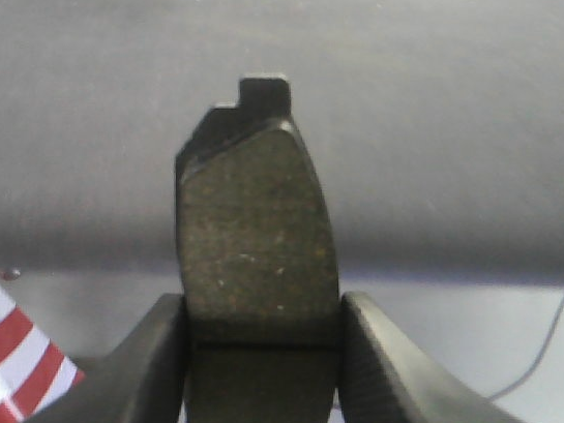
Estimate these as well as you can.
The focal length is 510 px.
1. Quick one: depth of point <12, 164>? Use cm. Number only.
49
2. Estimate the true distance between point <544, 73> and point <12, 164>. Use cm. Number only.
63
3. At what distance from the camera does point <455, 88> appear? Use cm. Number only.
62
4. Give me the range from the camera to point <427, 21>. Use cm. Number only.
74
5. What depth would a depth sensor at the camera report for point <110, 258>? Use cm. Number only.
46
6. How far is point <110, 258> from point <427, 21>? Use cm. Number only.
56
